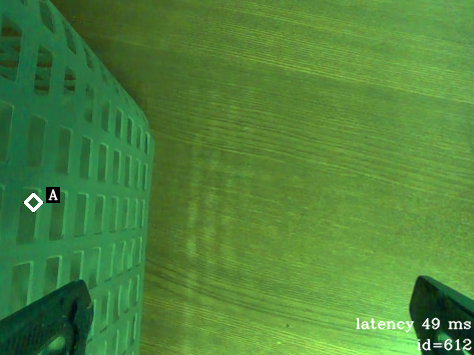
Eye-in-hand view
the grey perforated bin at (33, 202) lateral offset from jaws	Left: 11 cm
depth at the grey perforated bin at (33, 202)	16 cm
